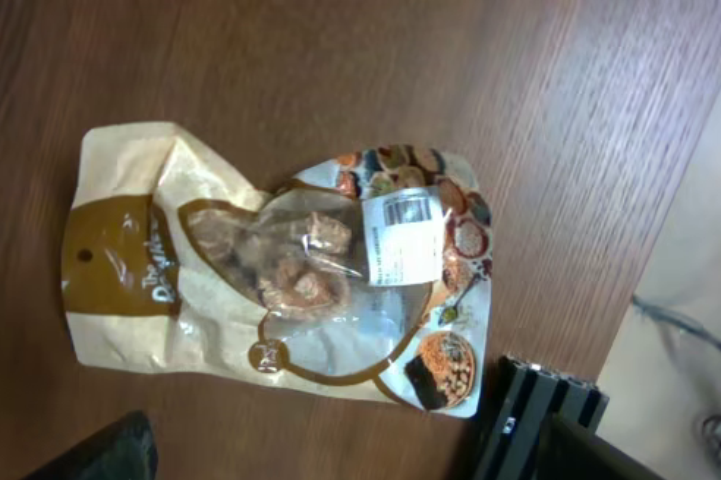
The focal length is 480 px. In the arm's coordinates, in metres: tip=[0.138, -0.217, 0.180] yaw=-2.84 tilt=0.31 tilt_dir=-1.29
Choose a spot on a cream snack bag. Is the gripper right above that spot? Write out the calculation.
Cream snack bag: pixel (311, 290)
Where the gripper would land: (346, 292)
Error right in the image ≈ -0.018 m
Error up in the image ≈ 0.002 m
Image right, in the arm's axes = (cos(yaw), sin(yaw)) = (cos(-2.84), sin(-2.84)) = (-0.955, -0.297)
Image up, in the arm's axes = (-sin(yaw), cos(yaw)) = (0.297, -0.955)
Move = error right × image right + error up × image up = -0.018 × (-0.955, -0.297) + 0.002 × (0.297, -0.955) = (0.018, 0.003) m
Goal = tip + move = (0.138, -0.217) + (0.018, 0.003) = (0.156, -0.214) m
Distance to move = √(0.018² + 0.003²) = 0.018 m
Lined up (within 0.02 m)? 0.018 < 0.02, so yes
